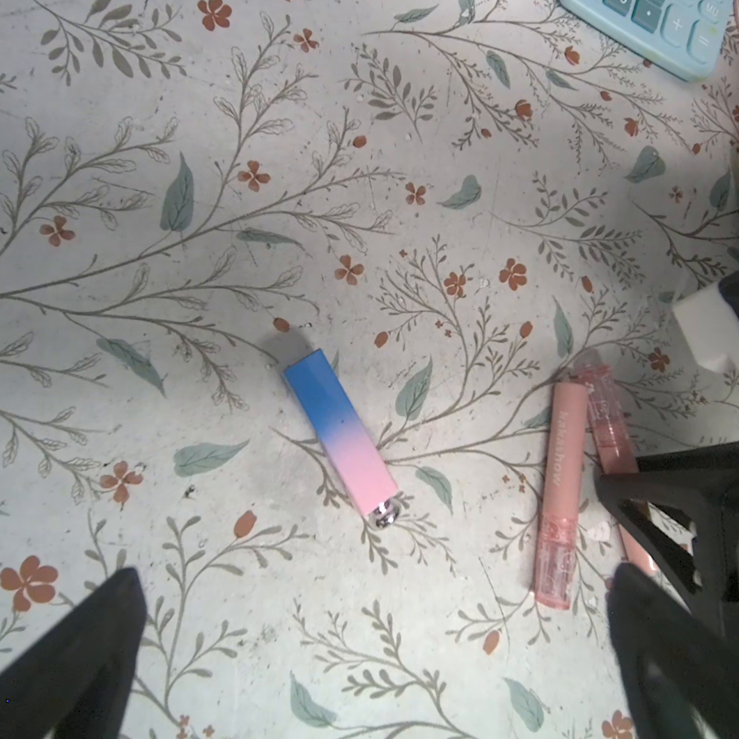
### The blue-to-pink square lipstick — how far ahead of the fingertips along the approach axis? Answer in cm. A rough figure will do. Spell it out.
ten centimetres

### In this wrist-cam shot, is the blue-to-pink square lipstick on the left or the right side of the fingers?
left

